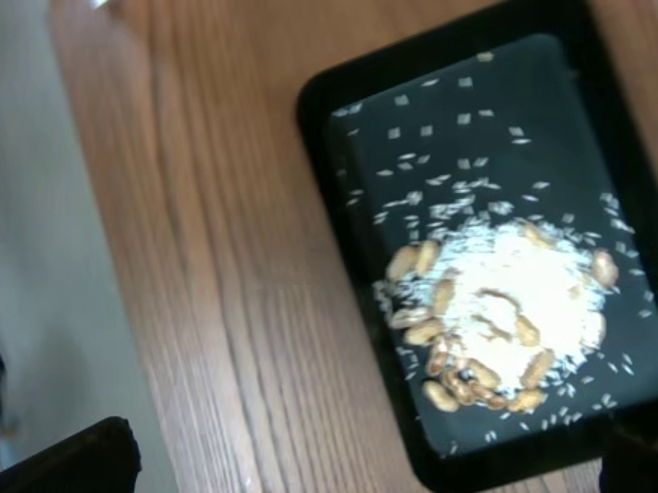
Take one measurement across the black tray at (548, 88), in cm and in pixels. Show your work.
Actual span ≈ 27.9 cm
Edges: (439, 29), (583, 460)
Span in pixels = √((583 - 439)² + (460 - 29)²) = 454 px
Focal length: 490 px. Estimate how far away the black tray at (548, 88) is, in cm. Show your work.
Depth = focal length · actual span / span in pixels = 490 · 27.9 / 454 = 30.1 cm
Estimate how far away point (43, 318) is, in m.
1.26
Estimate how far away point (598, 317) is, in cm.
31.1
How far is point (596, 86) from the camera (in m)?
0.30
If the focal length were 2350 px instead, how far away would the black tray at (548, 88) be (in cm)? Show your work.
Depth = focal length · actual span / span in pixels = 2350 · 27.9 / 454 = 144.4 cm
